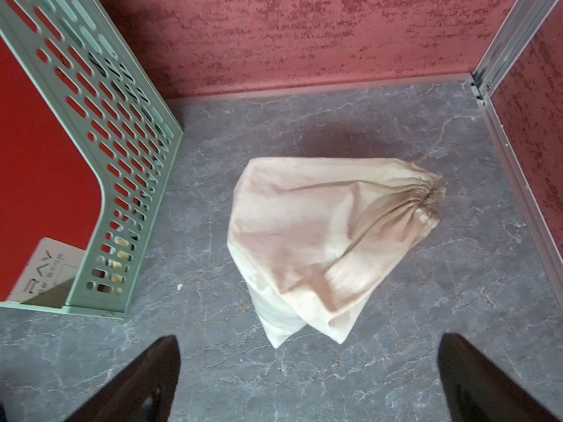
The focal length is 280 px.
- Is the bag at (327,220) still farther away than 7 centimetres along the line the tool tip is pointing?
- yes
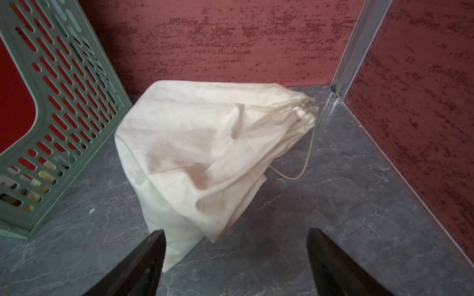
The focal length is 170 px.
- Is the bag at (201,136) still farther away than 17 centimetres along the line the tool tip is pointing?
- no
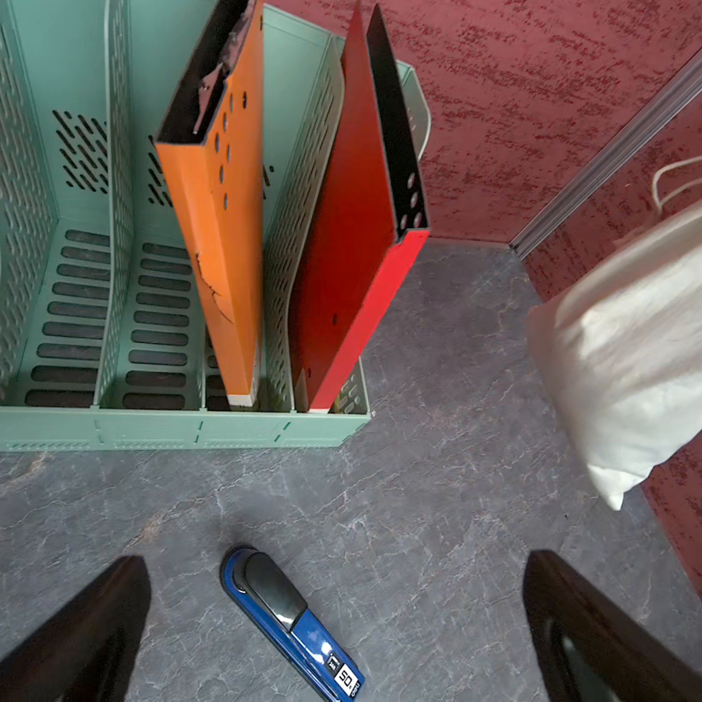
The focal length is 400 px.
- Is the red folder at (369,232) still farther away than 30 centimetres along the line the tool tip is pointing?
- no
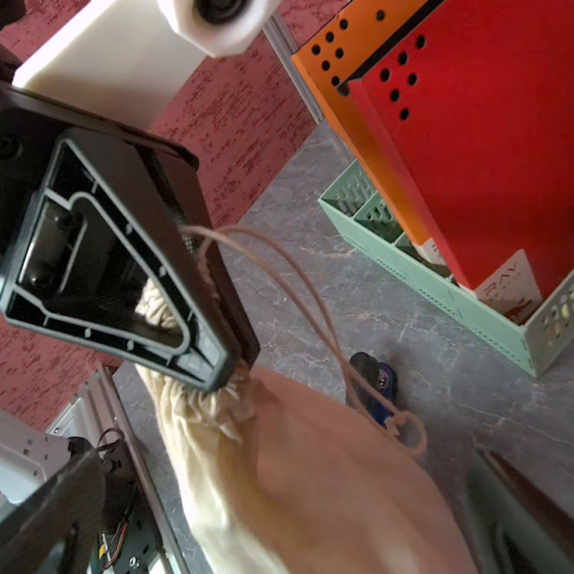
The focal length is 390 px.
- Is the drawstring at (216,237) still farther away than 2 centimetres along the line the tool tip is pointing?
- yes
